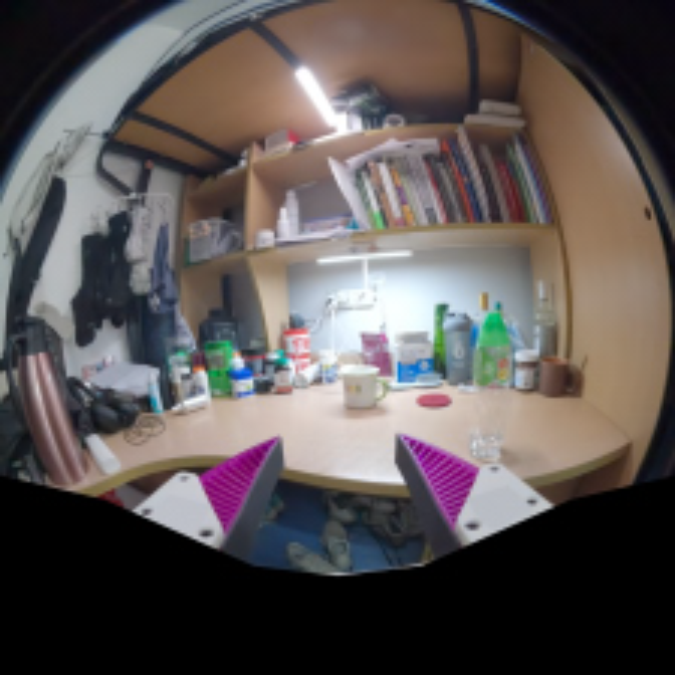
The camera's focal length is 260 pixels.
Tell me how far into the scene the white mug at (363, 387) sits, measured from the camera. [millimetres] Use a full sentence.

Looking through the camera, the white mug at (363, 387) is about 629 mm away.

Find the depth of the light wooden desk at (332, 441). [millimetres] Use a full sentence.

The distance from the camera to the light wooden desk at (332, 441) is 477 mm.

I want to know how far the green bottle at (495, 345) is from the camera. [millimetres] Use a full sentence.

In camera coordinates, the green bottle at (495, 345) has a depth of 327 mm.

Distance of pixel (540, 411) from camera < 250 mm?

No.

